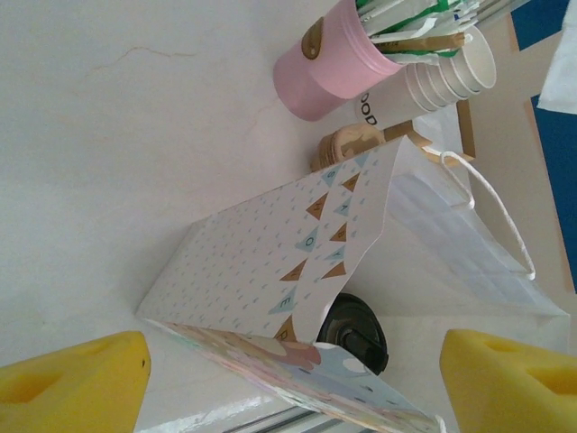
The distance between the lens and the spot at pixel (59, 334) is 11.5 in.
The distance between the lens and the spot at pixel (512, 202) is 30.4 in.
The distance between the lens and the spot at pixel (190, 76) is 16.3 in.
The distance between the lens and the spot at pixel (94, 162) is 13.1 in.
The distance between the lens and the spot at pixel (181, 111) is 15.7 in.
